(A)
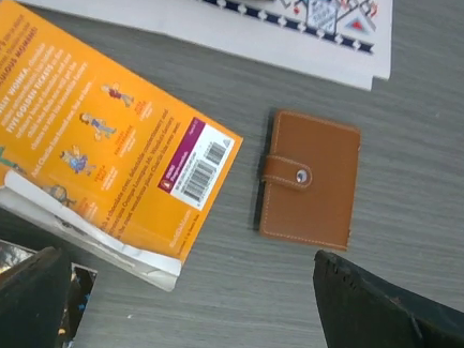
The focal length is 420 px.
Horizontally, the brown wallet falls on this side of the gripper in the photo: right
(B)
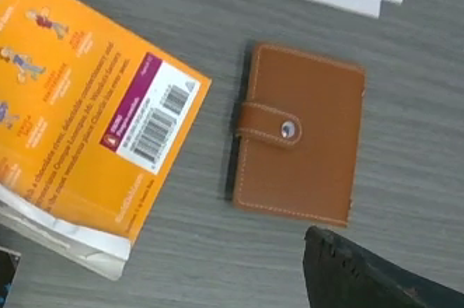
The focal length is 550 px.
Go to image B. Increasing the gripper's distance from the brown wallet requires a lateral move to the left.
